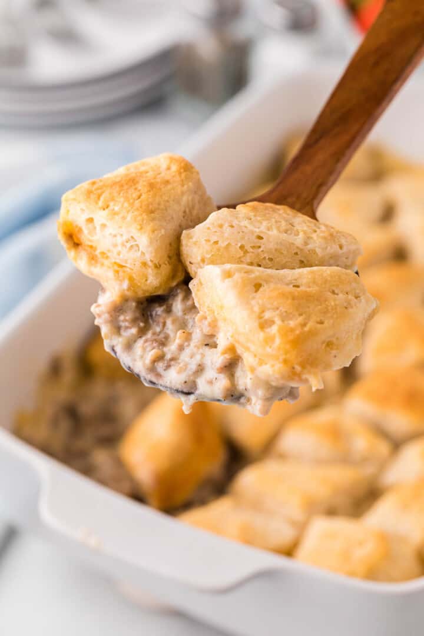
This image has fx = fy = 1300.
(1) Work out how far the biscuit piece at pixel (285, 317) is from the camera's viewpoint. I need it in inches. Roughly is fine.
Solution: 15 inches.
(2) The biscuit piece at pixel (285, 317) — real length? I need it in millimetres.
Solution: 50 millimetres.
